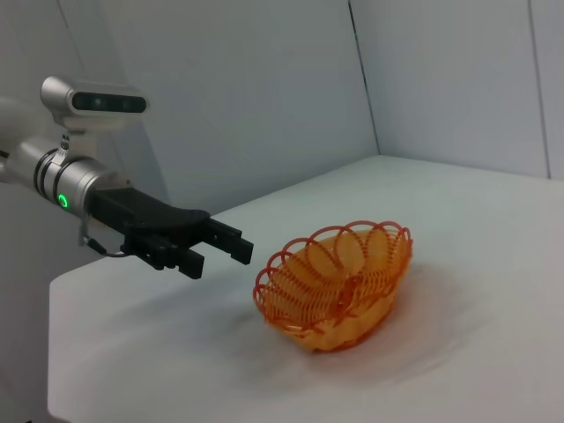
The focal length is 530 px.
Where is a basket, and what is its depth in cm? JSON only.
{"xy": [326, 294], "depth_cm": 48.5}
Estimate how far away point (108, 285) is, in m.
0.717
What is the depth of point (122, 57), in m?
0.832
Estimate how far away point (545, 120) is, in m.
0.612
